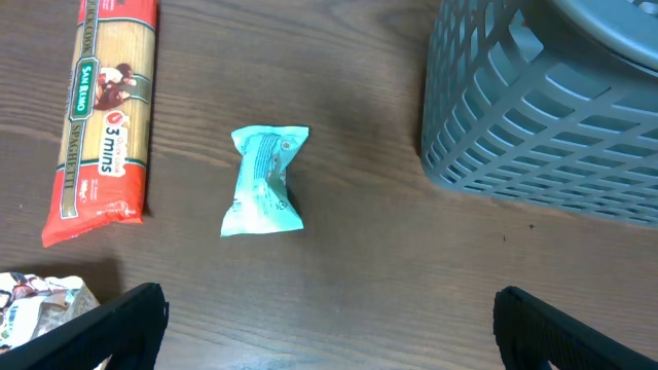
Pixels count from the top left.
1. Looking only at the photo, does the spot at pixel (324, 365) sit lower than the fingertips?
Yes.
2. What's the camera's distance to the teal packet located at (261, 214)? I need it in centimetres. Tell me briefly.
32.4 centimetres from the camera.
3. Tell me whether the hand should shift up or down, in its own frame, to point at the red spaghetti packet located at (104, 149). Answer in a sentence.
Move down.
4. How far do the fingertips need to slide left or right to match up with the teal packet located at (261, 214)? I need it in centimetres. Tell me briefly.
Around 6.7 centimetres left.
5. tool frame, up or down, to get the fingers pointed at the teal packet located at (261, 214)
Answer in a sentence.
Move down.
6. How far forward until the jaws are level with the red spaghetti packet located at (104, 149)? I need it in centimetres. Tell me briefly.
About 24.6 centimetres.
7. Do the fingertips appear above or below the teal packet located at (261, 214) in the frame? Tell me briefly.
In the frame, the fingertips are below the teal packet located at (261, 214).
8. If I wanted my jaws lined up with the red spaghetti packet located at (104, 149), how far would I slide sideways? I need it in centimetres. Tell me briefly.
Estimate: 23.0 centimetres left.
